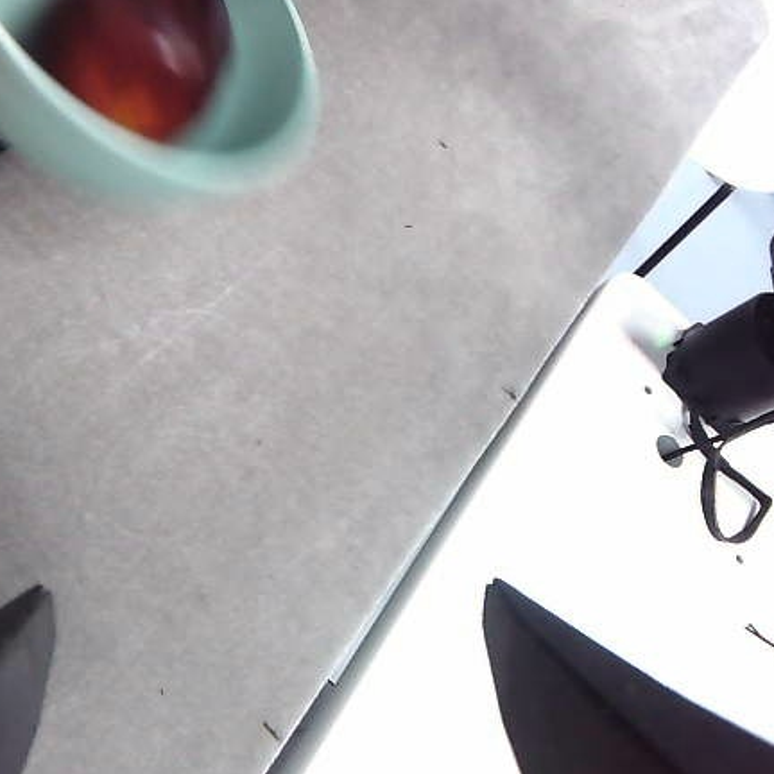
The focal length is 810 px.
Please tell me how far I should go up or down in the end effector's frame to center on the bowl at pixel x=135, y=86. About 0.077 m up.
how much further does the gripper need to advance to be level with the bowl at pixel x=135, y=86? 0.219 m in the pointing direction.
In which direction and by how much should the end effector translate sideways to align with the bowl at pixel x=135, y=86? 0.051 m left or so.
